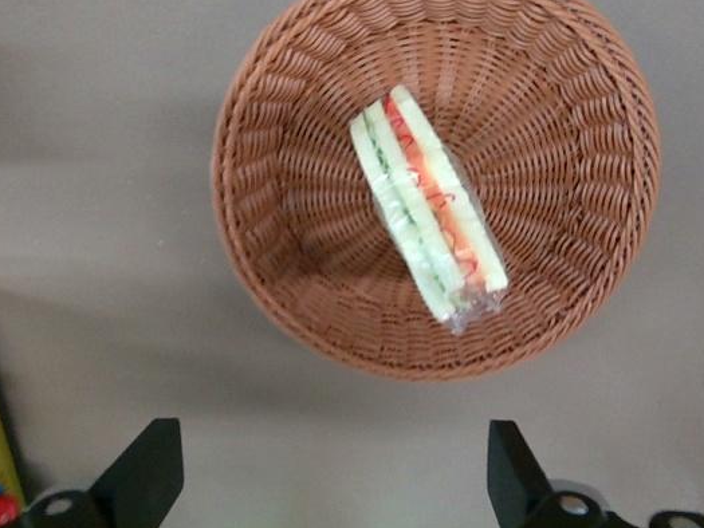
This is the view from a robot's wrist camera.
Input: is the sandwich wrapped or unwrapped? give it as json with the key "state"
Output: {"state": "wrapped"}
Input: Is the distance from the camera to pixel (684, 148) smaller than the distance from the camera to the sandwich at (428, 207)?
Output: no
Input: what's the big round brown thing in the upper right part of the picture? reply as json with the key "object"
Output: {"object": "wicker basket"}
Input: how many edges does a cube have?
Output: a cube has 12 edges.
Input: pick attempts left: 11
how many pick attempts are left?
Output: there are 11 pick attempts left.
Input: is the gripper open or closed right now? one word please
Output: open
